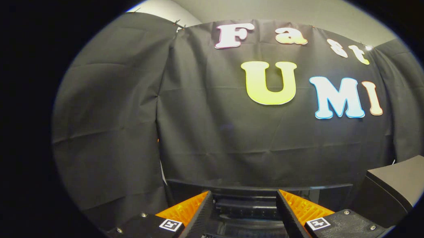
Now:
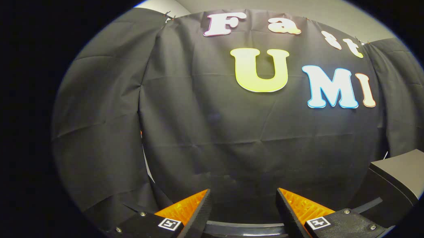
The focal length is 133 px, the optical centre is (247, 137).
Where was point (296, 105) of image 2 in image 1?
[304, 116]
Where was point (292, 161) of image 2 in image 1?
[299, 170]
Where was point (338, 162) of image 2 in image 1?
[344, 171]
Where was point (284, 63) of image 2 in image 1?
[292, 75]
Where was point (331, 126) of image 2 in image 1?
[338, 136]
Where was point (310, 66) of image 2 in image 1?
[317, 77]
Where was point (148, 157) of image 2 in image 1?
[163, 163]
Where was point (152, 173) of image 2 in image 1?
[166, 178]
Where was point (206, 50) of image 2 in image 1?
[218, 63]
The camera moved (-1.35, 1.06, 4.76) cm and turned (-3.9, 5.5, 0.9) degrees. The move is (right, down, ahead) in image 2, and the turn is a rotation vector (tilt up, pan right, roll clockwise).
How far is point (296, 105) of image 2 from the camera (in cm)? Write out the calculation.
Match in image 1: (304, 116)
Lens distortion: too large to triangulate
Depth by eye ≈ 66.1 cm
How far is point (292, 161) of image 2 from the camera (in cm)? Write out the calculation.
Match in image 1: (299, 170)
Lens distortion: too large to triangulate
Depth by eye ≈ 69.7 cm
